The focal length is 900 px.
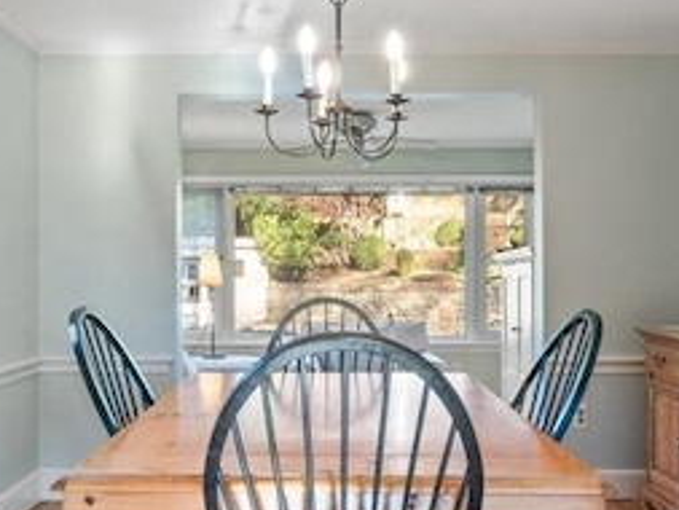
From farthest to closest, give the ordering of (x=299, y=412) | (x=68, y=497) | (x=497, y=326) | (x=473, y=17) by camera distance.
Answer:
(x=497, y=326) → (x=473, y=17) → (x=299, y=412) → (x=68, y=497)

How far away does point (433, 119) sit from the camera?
6952 millimetres

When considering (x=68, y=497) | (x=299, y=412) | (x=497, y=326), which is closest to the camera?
(x=68, y=497)

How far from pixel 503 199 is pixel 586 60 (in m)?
3.56

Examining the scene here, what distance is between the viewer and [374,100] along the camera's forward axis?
532 centimetres

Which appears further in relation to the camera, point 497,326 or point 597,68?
point 497,326

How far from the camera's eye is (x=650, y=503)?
4.16 m

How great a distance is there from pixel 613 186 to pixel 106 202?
2647mm

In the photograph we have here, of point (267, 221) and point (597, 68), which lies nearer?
point (597, 68)

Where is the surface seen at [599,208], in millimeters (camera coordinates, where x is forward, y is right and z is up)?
(4662, 1389, 250)

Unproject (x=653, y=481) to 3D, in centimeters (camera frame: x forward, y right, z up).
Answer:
(411, 150, -108)

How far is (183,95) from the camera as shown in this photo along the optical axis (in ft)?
16.1

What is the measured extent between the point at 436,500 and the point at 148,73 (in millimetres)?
3738

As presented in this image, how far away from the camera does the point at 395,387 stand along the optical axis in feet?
9.89

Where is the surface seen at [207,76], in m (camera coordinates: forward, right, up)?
(4.90, -0.66, 0.93)

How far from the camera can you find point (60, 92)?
16.2 feet

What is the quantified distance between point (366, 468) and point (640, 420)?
3207 millimetres

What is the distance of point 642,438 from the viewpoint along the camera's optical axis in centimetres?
459

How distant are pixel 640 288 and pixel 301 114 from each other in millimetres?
2943

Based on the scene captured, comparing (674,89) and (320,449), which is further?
(674,89)

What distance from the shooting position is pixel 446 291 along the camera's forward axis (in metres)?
8.26

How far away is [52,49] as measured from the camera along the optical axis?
16.1 feet

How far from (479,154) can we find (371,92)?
349 centimetres
